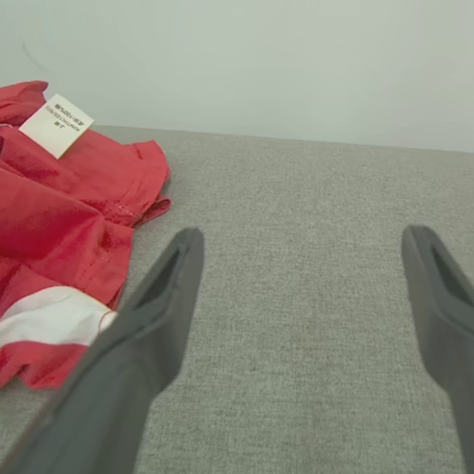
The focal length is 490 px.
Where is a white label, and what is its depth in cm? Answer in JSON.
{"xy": [57, 125], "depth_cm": 29.2}
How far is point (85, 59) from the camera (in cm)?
62.0
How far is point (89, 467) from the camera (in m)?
0.06
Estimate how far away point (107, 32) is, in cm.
60.2
